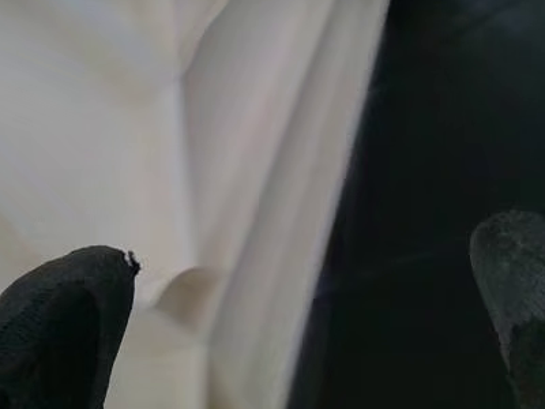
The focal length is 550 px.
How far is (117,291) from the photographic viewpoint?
9.0 cm

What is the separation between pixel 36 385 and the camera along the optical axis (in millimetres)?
67

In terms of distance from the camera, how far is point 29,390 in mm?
66

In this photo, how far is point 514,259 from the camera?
85mm

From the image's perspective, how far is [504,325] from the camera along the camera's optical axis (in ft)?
0.296

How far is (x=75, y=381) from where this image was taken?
77 mm

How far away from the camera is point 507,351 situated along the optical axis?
0.297 feet

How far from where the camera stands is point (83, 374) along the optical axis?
0.079 meters

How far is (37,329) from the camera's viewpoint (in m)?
0.070

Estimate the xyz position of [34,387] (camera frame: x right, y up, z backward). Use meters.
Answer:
(-0.029, -0.022, -0.067)
